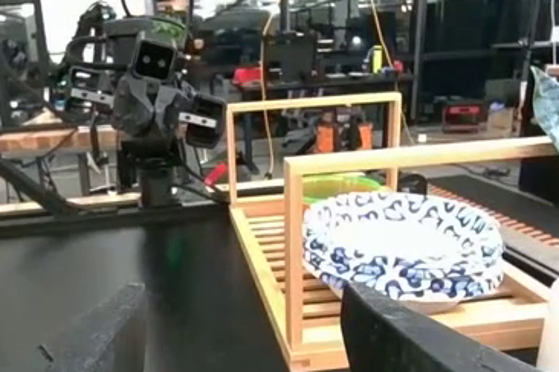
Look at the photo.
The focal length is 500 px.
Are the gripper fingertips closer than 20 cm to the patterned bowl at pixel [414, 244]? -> no
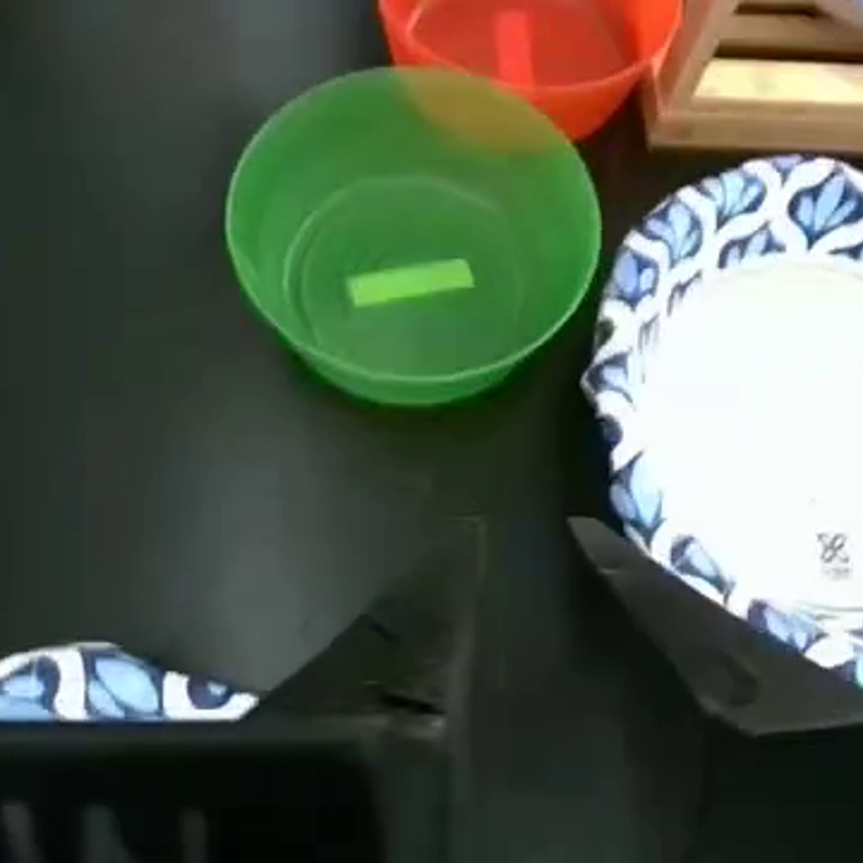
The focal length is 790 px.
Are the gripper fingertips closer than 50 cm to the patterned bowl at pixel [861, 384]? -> yes
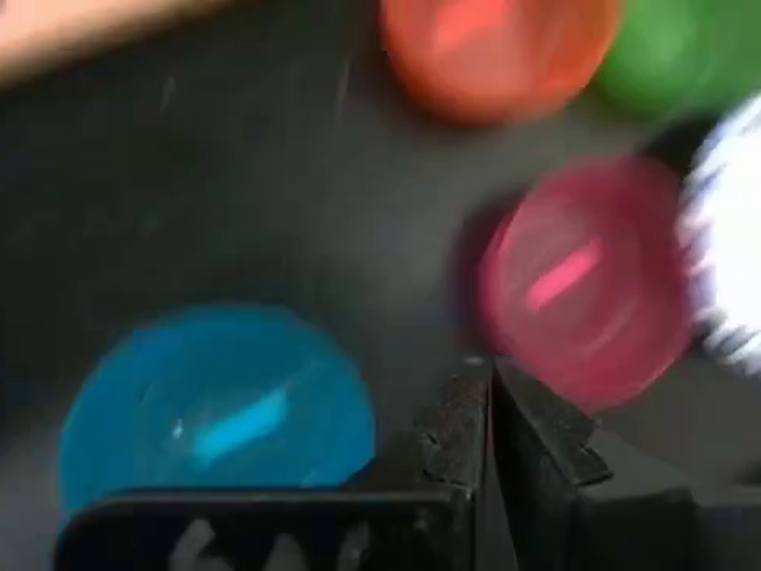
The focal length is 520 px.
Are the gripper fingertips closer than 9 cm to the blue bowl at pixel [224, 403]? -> no
